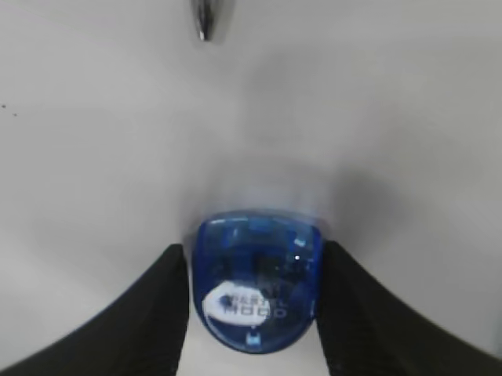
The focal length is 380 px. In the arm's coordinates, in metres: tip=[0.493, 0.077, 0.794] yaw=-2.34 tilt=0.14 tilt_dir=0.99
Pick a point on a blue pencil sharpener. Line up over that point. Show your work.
Blue pencil sharpener: pixel (255, 283)
Going straight down, the gripper lands at: (249, 253)
Error right in the picture ≈ 0.004 m
Error up in the picture ≈ 0.003 m
Picture right, in the arm's axes = (cos(yaw), sin(yaw)) = (cos(-2.34), sin(-2.34)) = (-0.696, -0.718)
Picture up, in the arm's axes = (-sin(yaw), cos(yaw)) = (0.718, -0.696)
Move = error right × picture right + error up × picture up = 0.004 × (-0.696, -0.718) + 0.003 × (0.718, -0.696) = (-0.001, -0.005) m
Goal = tip + move = (0.493, 0.077) + (-0.001, -0.005) = (0.492, 0.072) m
Distance to move = √((-0.001)² + (-0.005)²) = 0.005 m
Lined up before moving (within 0.02 m)? 0.005 < 0.02, so yes
